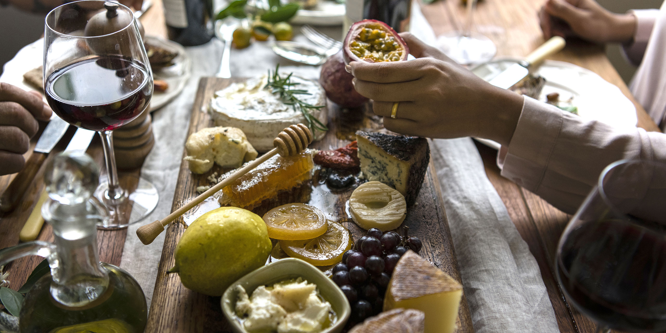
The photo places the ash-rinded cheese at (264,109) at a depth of 24.4 in.
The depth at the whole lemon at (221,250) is 16.7 in.
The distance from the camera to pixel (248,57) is 31.9 in.
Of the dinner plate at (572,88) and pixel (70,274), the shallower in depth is pixel (70,274).
